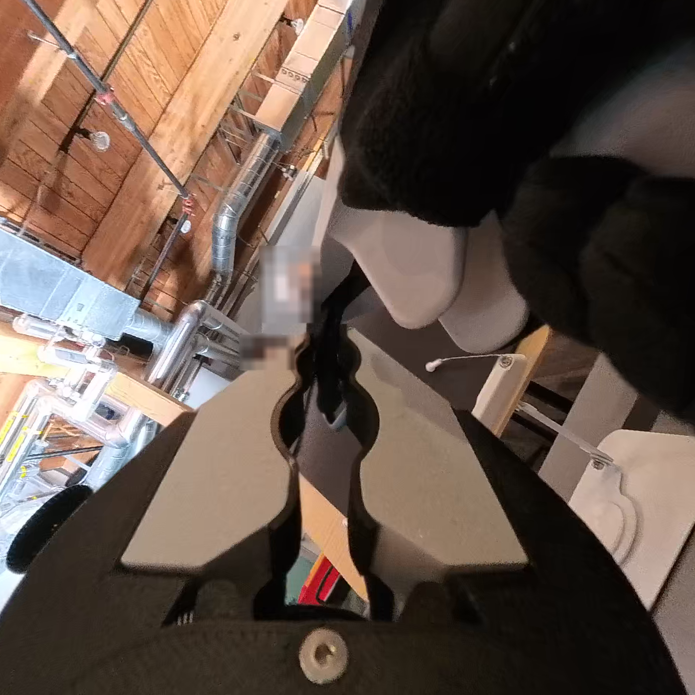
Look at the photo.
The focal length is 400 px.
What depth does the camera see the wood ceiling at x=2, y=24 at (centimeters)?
192.8 cm
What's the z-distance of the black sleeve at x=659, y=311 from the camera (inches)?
2.0 in
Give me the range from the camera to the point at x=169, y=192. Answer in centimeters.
317.7 cm
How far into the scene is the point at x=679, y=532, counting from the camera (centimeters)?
32.5 cm
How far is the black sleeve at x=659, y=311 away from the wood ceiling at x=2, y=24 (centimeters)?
292.2 cm
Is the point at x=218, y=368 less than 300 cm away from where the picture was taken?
no
